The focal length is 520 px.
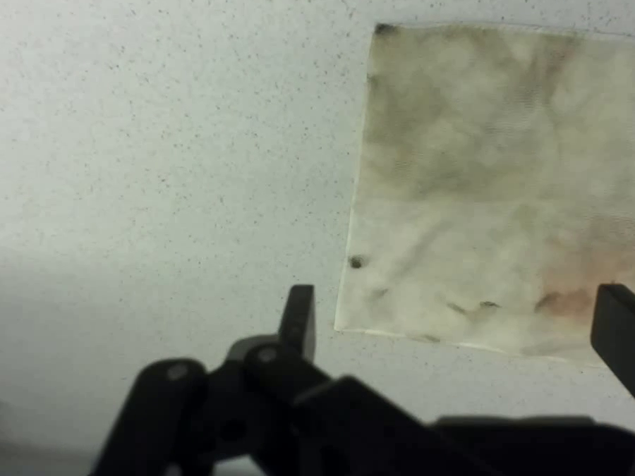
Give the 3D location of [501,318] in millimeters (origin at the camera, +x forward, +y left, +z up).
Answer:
(456, -166, -73)

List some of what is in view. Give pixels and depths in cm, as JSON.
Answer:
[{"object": "cloth", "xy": [533, 156], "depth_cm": 36.7}]

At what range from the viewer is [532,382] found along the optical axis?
1.625 ft

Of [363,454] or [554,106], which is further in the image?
[554,106]

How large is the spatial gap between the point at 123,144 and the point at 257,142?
0.111m

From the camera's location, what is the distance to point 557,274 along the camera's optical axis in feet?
1.376

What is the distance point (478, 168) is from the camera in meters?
0.379

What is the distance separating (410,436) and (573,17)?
0.321 meters

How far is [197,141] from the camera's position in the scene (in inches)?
16.19

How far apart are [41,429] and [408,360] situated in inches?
19.65

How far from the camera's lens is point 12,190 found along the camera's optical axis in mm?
477

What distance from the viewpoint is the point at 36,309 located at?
1.833 feet

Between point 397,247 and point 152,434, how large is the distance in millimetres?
355

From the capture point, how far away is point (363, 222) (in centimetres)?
42.5

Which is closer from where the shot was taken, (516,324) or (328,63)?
(328,63)

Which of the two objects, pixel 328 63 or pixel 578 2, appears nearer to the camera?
pixel 578 2

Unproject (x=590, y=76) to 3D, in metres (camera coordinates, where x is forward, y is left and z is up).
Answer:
(0.329, -0.179, 0.106)

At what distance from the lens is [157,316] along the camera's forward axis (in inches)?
20.88
